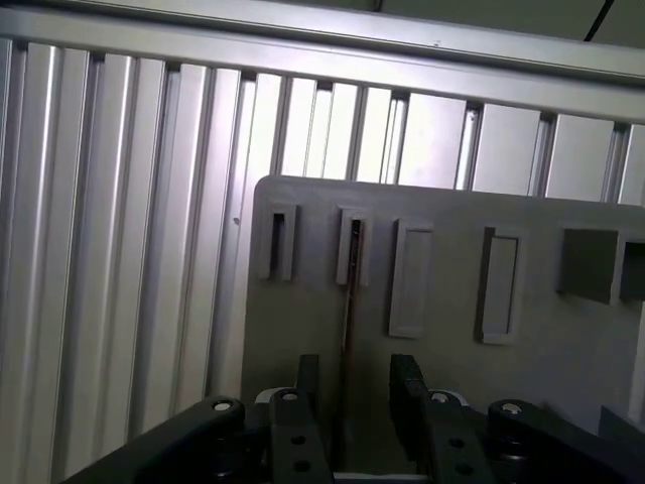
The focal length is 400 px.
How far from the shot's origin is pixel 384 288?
0.202m

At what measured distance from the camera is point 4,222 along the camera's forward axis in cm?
20.9

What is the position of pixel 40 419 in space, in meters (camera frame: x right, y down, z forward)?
(-0.154, 0.095, 0.215)

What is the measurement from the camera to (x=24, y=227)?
0.209m

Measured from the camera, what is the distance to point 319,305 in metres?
0.203

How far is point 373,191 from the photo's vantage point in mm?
200

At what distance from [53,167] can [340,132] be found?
15.2 cm

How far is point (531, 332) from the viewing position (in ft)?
0.674

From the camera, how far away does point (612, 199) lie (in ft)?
0.691

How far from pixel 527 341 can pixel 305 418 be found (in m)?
0.153

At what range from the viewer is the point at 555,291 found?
20.4cm

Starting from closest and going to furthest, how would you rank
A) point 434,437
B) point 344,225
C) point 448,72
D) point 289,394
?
point 434,437, point 289,394, point 344,225, point 448,72

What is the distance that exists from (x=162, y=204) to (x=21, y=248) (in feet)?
0.260

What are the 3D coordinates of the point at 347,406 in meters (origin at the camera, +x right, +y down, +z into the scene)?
(0.013, 0.084, 0.207)

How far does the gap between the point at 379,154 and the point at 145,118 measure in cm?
12.3

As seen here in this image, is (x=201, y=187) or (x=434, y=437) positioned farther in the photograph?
(x=201, y=187)

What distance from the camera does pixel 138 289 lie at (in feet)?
0.693

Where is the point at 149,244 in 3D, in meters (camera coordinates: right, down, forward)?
(-0.092, -0.001, 0.211)

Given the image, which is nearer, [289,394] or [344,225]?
[289,394]

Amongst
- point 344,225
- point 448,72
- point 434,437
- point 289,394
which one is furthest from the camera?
point 448,72

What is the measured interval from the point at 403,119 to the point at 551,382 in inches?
6.24

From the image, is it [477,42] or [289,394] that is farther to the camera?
[477,42]

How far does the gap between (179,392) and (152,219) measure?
0.095m
